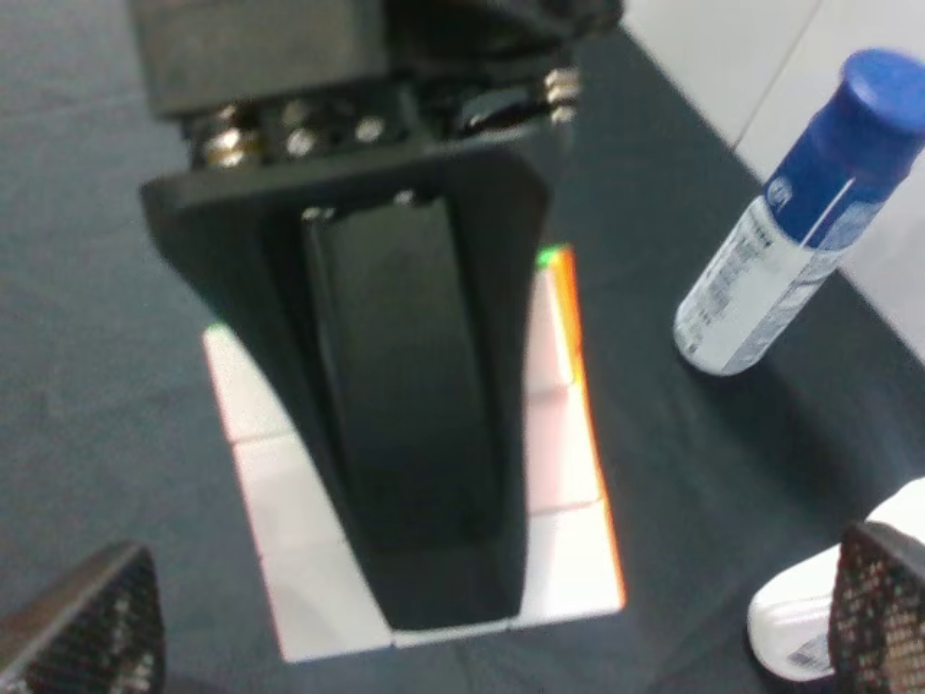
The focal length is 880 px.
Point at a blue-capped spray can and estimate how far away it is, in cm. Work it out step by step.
Location: (788, 239)
Edges: (765, 184), (852, 244)
Size in pixels = √((852 − 765)² + (244 − 184)²) = 106 px
Actual size ≈ 4.4 cm
Distance from the camera = focal length × actual size ÷ size in pixels = 880 × 4.4 ÷ 106 = 36.5 cm
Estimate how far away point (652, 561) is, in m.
0.394
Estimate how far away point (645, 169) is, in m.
0.538
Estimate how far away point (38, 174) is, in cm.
44.9
